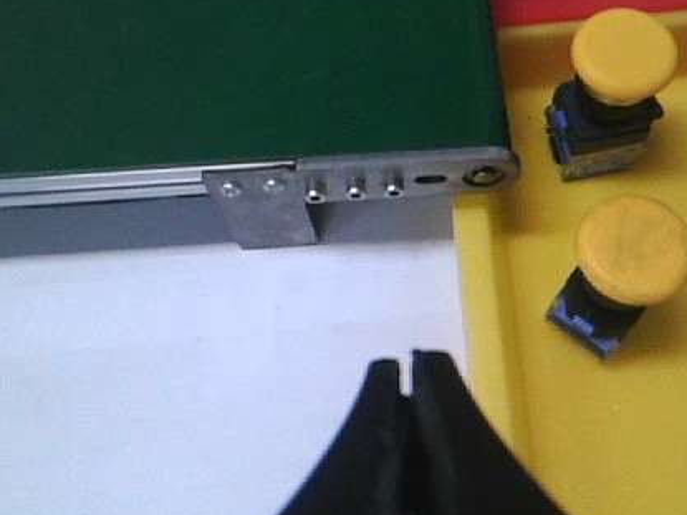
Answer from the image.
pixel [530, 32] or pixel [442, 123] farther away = Pixel [530, 32].
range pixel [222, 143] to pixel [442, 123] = 8.0cm.
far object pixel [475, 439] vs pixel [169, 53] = Pixel [169, 53].
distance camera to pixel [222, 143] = 29.6cm.
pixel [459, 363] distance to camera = 32.9cm.
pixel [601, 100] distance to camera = 29.2cm.
